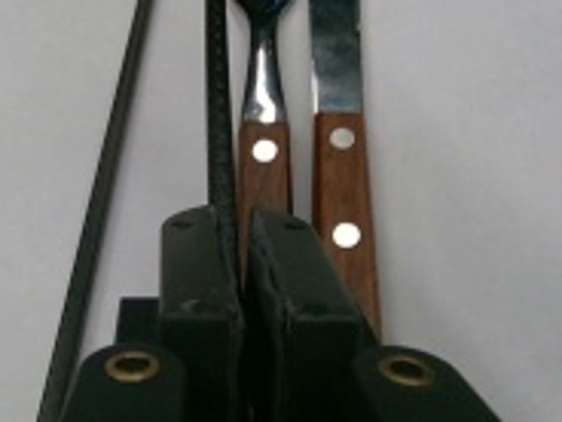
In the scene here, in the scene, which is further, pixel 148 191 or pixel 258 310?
pixel 148 191

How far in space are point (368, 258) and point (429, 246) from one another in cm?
2.1

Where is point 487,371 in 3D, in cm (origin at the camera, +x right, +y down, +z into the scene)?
(4.4, 3.5, 15.4)

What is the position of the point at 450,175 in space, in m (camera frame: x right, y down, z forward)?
(0.042, -0.009, 0.178)

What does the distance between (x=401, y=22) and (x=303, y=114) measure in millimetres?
45

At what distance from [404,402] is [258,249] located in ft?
0.10

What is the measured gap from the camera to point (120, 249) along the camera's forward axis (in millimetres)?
161

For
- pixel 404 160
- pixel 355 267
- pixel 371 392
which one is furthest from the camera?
pixel 404 160

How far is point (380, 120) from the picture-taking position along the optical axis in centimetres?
18.5

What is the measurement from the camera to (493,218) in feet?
0.57

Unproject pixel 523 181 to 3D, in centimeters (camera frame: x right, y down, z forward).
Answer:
(5.9, -0.7, 17.8)

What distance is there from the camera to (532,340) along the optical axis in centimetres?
15.8

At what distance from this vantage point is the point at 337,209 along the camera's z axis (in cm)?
16.0

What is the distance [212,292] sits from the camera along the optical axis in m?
0.07

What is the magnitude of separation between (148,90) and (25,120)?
35mm

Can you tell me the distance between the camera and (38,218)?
0.16 m

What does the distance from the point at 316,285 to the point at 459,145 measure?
115 millimetres

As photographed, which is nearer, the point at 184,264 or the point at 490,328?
the point at 184,264

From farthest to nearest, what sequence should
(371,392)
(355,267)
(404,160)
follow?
1. (404,160)
2. (355,267)
3. (371,392)

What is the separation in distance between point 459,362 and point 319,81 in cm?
8.0

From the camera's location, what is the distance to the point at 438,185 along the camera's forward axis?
177mm

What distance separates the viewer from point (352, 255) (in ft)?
0.51

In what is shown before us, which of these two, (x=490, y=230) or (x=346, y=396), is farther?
(x=490, y=230)
